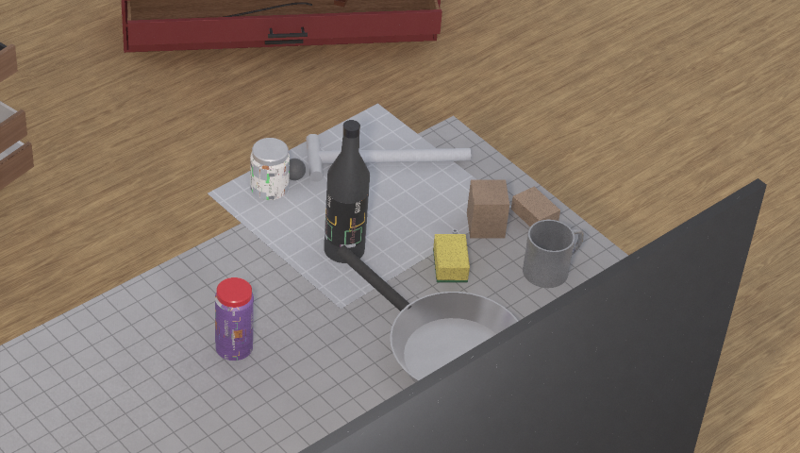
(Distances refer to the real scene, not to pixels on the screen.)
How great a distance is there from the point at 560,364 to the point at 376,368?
15.23 inches

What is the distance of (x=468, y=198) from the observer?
345.7cm

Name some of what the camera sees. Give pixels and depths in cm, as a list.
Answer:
- ball (296, 169): 348.9 cm
- bottle (347, 197): 325.1 cm

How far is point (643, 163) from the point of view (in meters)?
4.824

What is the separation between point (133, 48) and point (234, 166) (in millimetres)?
534

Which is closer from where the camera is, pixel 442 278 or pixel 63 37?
pixel 442 278

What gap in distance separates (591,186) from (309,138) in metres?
1.353

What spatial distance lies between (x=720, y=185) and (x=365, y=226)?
1.706m

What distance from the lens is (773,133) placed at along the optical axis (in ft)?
16.235

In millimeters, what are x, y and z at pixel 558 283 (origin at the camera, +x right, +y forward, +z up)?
(290, 3352, -105)

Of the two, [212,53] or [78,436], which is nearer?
[78,436]

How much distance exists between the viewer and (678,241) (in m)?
2.965

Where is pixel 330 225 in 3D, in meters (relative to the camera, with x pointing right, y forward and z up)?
(-0.126, 3.314, 0.003)

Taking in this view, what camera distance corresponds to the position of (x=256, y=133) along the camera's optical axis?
4.813m

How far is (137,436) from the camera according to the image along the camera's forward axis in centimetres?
304.0

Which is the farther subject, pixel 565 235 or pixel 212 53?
pixel 212 53

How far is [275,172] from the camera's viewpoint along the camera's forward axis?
3.420 meters

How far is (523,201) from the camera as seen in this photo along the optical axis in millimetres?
3467
